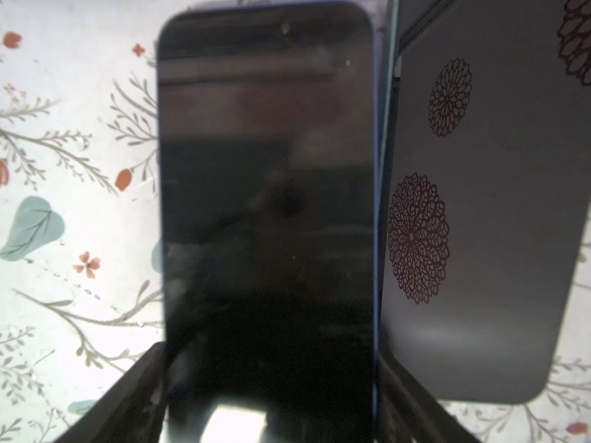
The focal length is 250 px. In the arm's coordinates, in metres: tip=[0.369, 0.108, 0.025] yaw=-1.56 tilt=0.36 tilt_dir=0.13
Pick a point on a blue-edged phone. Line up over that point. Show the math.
Blue-edged phone: at (267, 169)
Spot straight below the gripper: (268, 358)
Error right in the picture ~ 0.000 m
Error up in the picture ~ 0.065 m
Picture right, in the arm's axes = (cos(yaw), sin(yaw)) = (cos(-1.56), sin(-1.56)) = (0.011, -1.000)
Picture up, in the arm's axes = (-sin(yaw), cos(yaw)) = (1.000, 0.011)
Move = error right * picture right + error up * picture up = 0.000 * (0.011, -1.000) + 0.065 * (1.000, 0.011) = (0.065, 0.001) m
New position = tip + move = (0.369, 0.108) + (0.065, 0.001) = (0.434, 0.109) m
Length of the move = sqrt(0.065**2 + 0.001**2) = 0.065 m
Lined up to begin with (within 0.02 m)? 0.065 >= 0.02, so no
